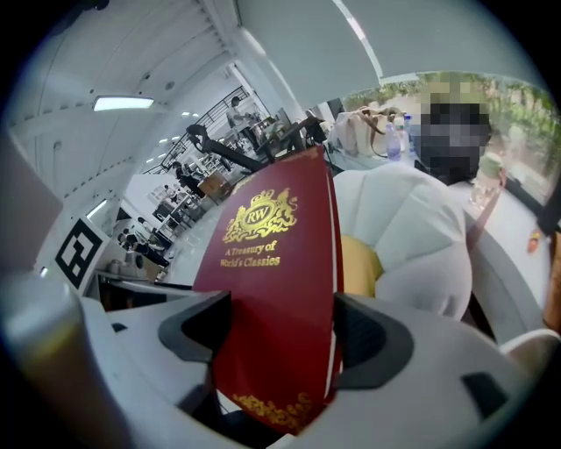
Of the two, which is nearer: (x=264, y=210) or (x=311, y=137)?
(x=264, y=210)

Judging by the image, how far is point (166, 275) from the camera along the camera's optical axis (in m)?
2.418

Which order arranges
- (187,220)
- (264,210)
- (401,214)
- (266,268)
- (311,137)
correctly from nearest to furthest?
(266,268)
(264,210)
(401,214)
(311,137)
(187,220)

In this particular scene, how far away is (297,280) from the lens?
3.04 inches

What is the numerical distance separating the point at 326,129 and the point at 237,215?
1.365m

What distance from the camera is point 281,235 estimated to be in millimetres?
100

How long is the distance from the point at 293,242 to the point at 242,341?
7.9 centimetres

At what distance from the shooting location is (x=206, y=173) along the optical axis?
3037mm

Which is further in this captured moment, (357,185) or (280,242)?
(357,185)

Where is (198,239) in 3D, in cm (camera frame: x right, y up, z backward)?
(-176.2, -26.6, -260.5)

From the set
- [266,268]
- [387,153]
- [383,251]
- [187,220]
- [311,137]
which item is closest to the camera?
[266,268]

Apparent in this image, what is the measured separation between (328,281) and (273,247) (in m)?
0.047

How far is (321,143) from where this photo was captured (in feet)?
4.101

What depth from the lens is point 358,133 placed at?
0.613 m

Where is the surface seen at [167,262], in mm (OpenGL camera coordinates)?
(-2853, -896, -2719)

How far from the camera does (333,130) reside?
791 mm

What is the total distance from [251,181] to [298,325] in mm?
151

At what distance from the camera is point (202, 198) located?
11.229ft

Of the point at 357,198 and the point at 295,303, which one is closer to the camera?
the point at 295,303

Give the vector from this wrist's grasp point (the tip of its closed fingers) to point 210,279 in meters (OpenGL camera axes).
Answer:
(-0.059, 0.003, -0.008)

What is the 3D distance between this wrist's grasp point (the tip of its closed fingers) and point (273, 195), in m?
0.086

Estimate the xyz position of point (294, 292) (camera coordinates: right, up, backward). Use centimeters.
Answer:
(0.9, -3.9, -7.4)

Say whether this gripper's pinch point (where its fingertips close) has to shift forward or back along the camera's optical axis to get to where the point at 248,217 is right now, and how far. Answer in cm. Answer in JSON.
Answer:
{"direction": "forward", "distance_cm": 2.0}

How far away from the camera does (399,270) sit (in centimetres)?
32.9

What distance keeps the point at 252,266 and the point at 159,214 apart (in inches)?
200.57

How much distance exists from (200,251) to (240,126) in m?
3.002

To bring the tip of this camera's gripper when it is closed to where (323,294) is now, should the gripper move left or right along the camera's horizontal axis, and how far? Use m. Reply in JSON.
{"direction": "right", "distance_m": 0.031}
